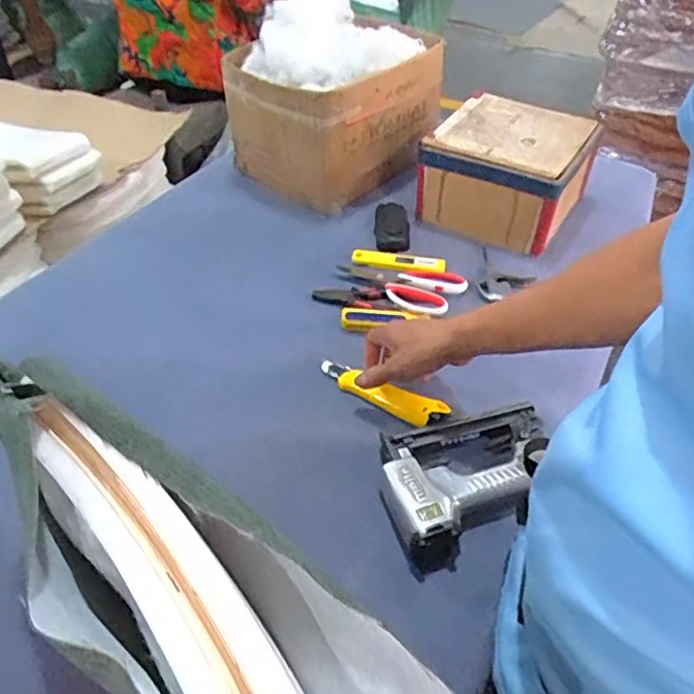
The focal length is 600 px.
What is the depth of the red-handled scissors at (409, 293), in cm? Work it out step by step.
Opposite edges: (339, 273), (467, 282)
Real span parallel to the image plane ≈ 17.7 cm
Span in the image = √((467 - 339)² + (282 - 273)²) = 128 px
Depth = focal length × real span / span in the image = 600 × 17.7 / 128 = 83.0 cm
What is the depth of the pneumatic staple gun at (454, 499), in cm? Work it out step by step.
Opposite edges: (382, 486), (546, 447)
Real span parallel to the image plane ≈ 16.9 cm
Span in the image = √((546 - 382)² + (486 - 447)²) = 169 px
Depth = focal length × real span / span in the image = 600 × 16.9 / 169 = 60.0 cm
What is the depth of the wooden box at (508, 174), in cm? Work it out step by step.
Opposite edges: (419, 149), (584, 189)
Real span parallel to the image plane ≈ 26.4 cm
Span in the image = √((584 - 419)² + (189 - 149)²) = 170 px
Depth = focal length × real span / span in the image = 600 × 26.4 / 170 = 93.2 cm
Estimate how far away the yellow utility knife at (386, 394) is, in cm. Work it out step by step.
Opposite edges: (320, 366), (450, 415)
Real span parallel to the image plane ≈ 15.9 cm
Span in the image = √((450 - 320)² + (415 - 366)²) = 139 px
Depth = focal length × real span / span in the image = 600 × 15.9 / 139 = 68.6 cm
